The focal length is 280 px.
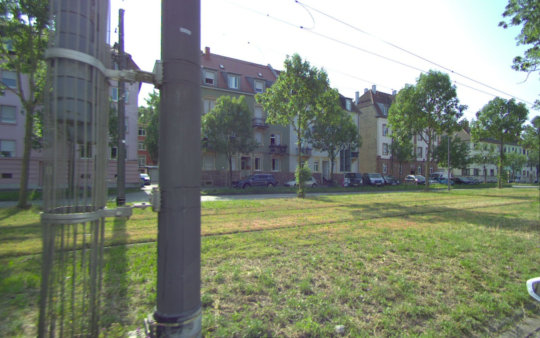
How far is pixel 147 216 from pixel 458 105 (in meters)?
24.3

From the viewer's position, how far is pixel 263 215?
28.2ft

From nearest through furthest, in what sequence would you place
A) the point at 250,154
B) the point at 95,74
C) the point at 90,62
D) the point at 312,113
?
the point at 90,62 → the point at 95,74 → the point at 312,113 → the point at 250,154

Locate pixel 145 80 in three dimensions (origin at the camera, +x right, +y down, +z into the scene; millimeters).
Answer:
(-905, -624, 1982)

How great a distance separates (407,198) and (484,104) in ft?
76.8

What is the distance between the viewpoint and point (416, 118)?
23467 mm

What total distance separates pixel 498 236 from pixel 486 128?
1152 inches

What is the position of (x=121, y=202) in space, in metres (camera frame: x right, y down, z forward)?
(-6.33, 1.28, 11.62)

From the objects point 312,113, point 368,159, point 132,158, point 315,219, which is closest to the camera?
point 315,219

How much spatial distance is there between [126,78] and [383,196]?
15479 mm

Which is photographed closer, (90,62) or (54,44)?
(54,44)

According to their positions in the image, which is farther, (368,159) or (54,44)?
(368,159)

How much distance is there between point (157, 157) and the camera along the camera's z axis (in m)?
1.98

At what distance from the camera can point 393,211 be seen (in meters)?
9.55

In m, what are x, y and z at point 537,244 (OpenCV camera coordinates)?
(5.05, 1.34, 5.28)

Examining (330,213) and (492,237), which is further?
(330,213)

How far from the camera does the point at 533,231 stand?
631 cm

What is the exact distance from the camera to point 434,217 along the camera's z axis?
8.23 m

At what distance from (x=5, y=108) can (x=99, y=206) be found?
951 inches

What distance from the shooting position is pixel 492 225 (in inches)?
279

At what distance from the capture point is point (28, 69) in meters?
1.54

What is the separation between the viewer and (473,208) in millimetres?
9975

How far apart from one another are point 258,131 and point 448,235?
34.2 metres
